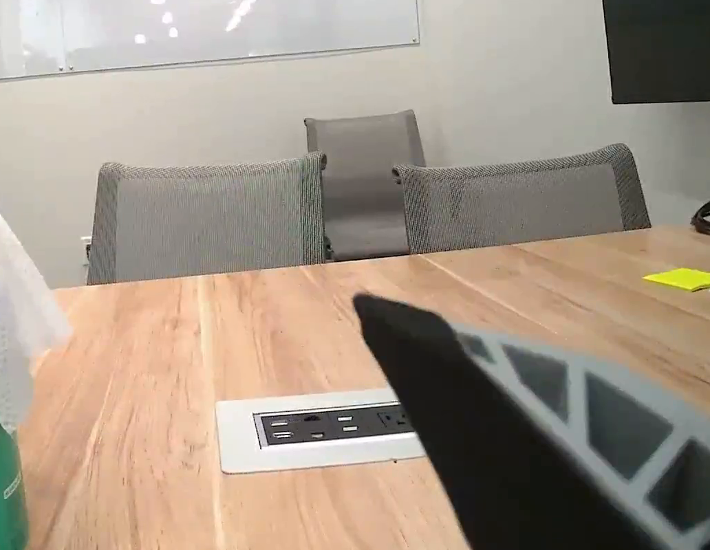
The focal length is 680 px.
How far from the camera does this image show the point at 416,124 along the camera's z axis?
2.755 m

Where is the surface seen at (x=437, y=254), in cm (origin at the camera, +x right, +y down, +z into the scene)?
(13.5, -3.3, 114.9)

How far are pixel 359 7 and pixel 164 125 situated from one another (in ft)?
3.084

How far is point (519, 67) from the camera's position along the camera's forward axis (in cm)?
206.6

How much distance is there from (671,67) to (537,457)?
1.364 metres

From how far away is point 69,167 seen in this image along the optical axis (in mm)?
2583

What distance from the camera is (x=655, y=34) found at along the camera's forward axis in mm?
1282

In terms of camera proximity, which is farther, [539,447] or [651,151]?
[651,151]

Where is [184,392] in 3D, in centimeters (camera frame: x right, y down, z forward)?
(-15.0, 11.2, 62.2)

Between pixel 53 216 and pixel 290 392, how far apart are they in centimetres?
232.2

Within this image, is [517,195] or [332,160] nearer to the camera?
[517,195]

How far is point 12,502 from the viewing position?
0.336m

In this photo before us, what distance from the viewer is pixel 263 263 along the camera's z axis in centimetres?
118.2

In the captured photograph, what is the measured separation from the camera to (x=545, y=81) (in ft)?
6.401

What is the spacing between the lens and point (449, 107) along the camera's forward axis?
2617mm

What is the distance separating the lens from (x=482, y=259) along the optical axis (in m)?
1.106

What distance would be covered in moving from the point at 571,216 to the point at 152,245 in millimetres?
745

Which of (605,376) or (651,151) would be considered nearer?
(605,376)

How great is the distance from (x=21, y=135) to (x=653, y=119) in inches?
87.74

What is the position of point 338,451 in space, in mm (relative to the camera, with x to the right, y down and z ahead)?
(-9, 129, 521)

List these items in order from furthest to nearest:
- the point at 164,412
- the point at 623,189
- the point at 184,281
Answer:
1. the point at 623,189
2. the point at 184,281
3. the point at 164,412

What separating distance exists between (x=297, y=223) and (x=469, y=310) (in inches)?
16.04

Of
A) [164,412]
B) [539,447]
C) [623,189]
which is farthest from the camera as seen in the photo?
[623,189]
